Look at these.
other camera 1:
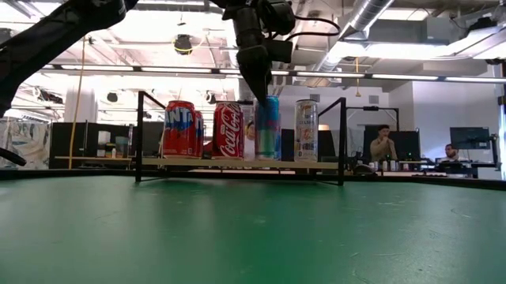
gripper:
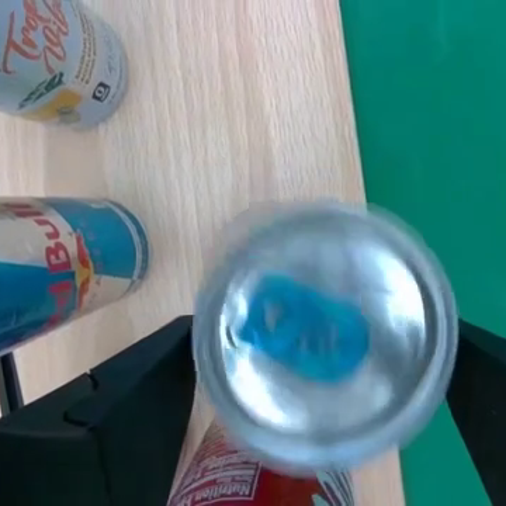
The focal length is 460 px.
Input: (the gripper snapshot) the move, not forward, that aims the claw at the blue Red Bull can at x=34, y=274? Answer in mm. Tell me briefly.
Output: That's 87 mm to the left and 1 mm up.
